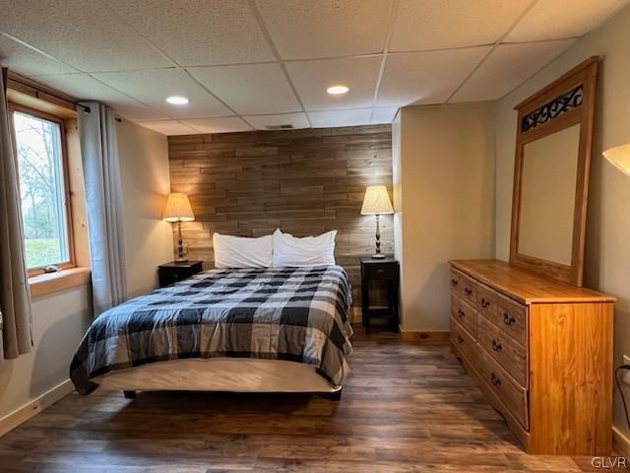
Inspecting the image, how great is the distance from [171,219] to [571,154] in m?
3.76

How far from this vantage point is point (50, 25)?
1.75m

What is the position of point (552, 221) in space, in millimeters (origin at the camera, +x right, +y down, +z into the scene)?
(1555, -100, 2297)

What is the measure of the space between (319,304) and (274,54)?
1.59 m

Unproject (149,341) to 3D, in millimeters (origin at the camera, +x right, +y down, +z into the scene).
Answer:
(-1031, 651, 2182)

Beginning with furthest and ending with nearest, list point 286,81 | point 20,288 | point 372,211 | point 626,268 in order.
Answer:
point 372,211, point 286,81, point 20,288, point 626,268

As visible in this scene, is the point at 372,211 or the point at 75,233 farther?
the point at 372,211

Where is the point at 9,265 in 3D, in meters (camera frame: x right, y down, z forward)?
(-1.80, 0.17, 2.06)

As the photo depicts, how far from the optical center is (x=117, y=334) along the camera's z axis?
7.22 ft

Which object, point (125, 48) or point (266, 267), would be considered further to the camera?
point (266, 267)

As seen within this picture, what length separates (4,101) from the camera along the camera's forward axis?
2.09 metres

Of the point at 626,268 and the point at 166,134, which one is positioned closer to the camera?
the point at 626,268

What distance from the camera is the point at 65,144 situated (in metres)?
2.99

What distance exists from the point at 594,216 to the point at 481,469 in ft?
4.85

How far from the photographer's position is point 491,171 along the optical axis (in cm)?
331

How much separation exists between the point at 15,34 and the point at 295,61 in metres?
1.50

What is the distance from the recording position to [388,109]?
3398 millimetres

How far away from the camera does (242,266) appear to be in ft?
12.8

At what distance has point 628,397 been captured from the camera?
175cm

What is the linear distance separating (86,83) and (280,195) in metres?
2.18

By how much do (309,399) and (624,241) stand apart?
2.06 meters

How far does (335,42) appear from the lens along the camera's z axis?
78.8 inches

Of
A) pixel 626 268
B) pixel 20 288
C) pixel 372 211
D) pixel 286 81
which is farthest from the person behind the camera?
pixel 372 211
